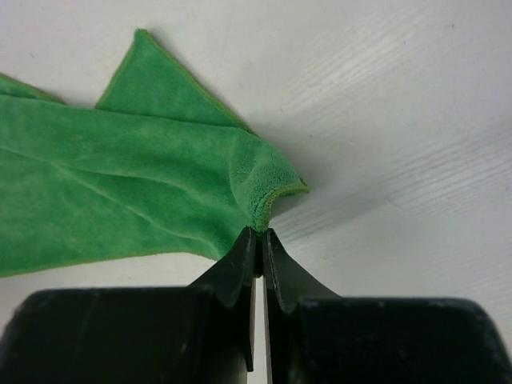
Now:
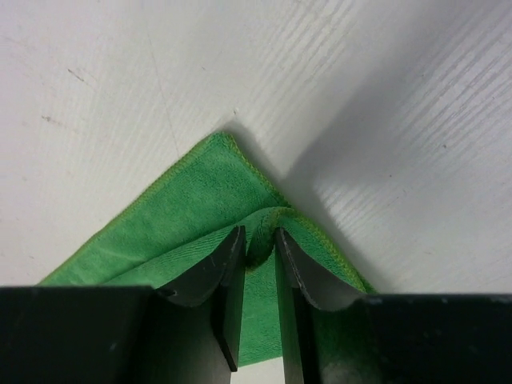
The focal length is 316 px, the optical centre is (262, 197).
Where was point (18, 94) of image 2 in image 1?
out of view
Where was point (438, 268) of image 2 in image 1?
[410, 140]
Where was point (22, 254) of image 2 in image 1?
[18, 47]
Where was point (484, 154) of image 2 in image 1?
[480, 37]
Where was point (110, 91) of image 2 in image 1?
out of view
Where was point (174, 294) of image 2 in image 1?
on the gripper
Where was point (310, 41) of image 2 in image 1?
out of view
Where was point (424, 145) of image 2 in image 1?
[440, 18]
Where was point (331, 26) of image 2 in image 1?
out of view
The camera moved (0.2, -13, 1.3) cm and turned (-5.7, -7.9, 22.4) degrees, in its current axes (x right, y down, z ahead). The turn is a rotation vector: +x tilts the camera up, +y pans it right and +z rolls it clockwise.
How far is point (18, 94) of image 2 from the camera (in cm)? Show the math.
Match in image 1: out of view, so can't triangulate
Estimated depth ~ 19.6 cm
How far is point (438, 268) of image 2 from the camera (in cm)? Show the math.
Match in image 1: (410, 140)
Lens distortion: small
Without the rotation = (410, 140) rotated by (5.7, 7.9, -22.4) degrees = (428, 35)
Parallax in y = 35 - 268 = -233 px
Pixels from centre = 35 - 197 = -162 px
Depth = (focal length * move down - pixels from centre * move ahead) / parallax = (316 * (-13) - (-162) * 1.3) / (-233) = (-4108 - (-210.6)) / (-233) = -3897.4 / (-233) = 16.7 cm
